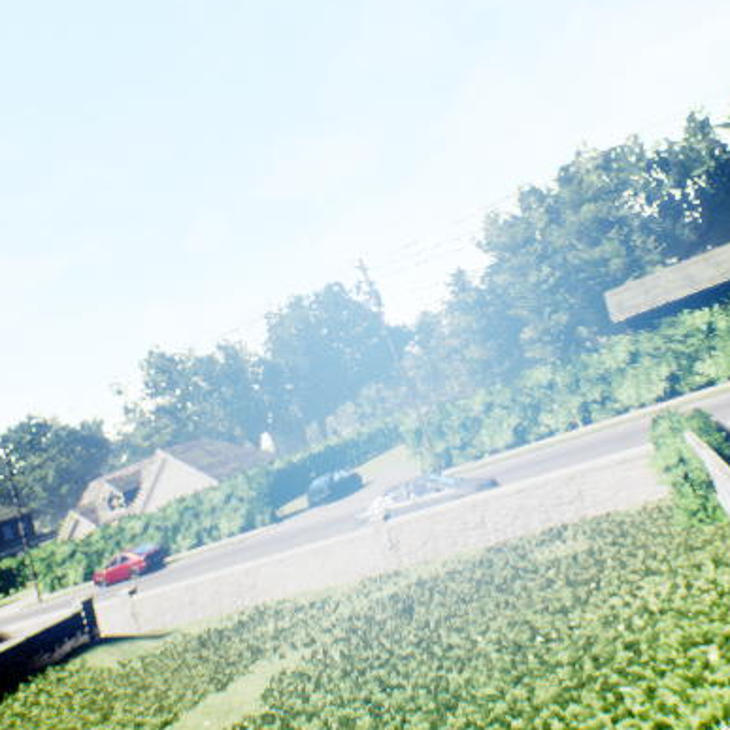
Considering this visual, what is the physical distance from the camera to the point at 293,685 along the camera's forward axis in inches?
365

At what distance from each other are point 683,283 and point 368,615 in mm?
37062

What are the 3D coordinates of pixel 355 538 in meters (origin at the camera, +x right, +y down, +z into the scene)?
(-0.29, 4.74, 17.45)

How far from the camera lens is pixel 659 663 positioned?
19.0ft

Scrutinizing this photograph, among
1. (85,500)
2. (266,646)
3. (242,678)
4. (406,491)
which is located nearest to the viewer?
(242,678)

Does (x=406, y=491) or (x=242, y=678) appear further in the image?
(x=406, y=491)

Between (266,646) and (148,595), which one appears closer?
(266,646)

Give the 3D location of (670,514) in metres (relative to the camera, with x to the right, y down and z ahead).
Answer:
(6.01, 2.87, 12.44)

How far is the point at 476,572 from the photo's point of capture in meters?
12.5

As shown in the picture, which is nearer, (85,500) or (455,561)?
(455,561)

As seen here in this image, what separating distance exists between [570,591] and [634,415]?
20.5m

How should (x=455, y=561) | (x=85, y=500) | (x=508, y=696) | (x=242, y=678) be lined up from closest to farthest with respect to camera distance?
(x=508, y=696) → (x=242, y=678) → (x=455, y=561) → (x=85, y=500)

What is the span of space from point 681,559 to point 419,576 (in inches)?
292

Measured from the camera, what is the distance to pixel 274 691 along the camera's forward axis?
930 cm

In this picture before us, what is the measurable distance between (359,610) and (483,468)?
53.6 feet

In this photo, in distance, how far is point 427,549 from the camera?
653 inches

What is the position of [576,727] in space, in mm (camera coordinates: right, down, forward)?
(1723, 2931, 5360)

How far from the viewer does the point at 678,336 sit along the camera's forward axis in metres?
27.9

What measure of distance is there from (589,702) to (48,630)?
16.5 metres

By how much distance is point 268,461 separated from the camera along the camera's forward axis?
191ft

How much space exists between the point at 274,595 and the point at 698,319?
21352 millimetres

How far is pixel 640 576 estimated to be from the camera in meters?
8.68

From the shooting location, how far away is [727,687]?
5176 millimetres
